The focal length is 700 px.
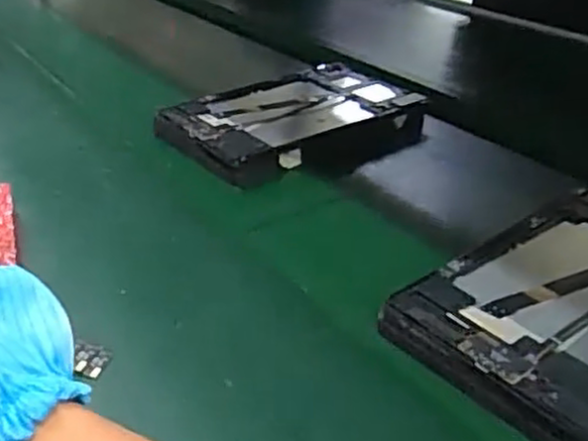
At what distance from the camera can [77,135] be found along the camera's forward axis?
69.8cm

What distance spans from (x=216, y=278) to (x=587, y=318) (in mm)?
233

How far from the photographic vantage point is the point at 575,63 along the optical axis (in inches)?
37.70

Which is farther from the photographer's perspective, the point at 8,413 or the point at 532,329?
the point at 532,329

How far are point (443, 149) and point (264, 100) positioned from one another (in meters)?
0.187

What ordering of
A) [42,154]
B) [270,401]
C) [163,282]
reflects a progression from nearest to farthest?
[270,401] → [163,282] → [42,154]

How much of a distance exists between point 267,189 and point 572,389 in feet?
0.992

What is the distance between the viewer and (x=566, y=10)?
1.004m

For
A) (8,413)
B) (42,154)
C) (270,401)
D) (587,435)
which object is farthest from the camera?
(42,154)

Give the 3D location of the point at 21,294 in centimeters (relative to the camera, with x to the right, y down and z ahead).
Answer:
(-11.2, 3.1, 28.2)

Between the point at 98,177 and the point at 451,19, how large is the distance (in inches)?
26.75

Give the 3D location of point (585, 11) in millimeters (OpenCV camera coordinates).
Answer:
(403, -292, 987)

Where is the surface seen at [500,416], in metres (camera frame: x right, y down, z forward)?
(0.110, 0.105, 0.394)

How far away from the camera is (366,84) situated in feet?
2.481

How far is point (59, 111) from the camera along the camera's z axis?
766mm

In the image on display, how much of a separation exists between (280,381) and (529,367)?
0.446 feet

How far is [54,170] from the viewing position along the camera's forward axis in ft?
2.108

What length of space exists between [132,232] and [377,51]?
0.574 m

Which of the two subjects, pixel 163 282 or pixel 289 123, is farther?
pixel 289 123

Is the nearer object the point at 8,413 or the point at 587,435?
the point at 8,413

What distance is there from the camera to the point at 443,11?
1.112 meters

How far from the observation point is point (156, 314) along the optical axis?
0.454 metres

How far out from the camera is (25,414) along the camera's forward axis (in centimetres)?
24.4
